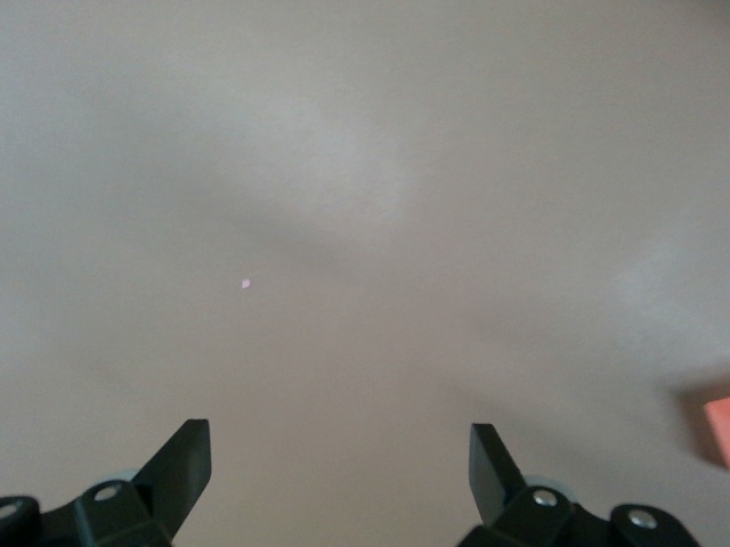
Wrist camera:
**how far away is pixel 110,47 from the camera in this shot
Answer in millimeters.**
445 mm.

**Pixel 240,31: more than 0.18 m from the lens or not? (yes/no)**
Yes.

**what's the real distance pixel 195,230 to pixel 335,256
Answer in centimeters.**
14.9 cm.

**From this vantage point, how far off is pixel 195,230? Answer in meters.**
0.443 m.

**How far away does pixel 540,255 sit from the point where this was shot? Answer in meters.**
0.378 m.

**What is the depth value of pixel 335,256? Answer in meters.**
0.416 m.

